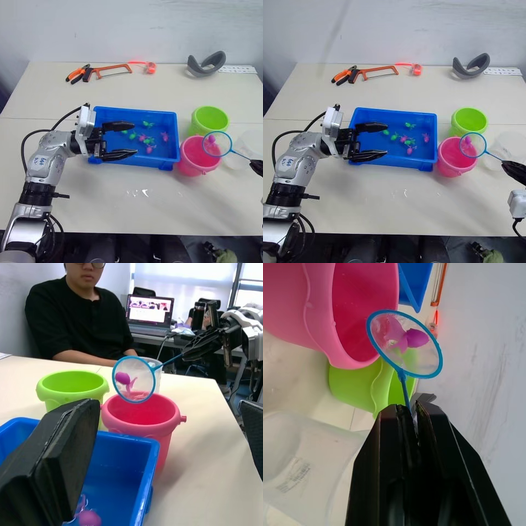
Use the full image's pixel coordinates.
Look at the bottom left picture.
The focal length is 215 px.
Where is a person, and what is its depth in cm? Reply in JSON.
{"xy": [79, 318], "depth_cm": 95.1}
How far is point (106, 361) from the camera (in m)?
0.96
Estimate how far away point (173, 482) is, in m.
0.33
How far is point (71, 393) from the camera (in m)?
0.35
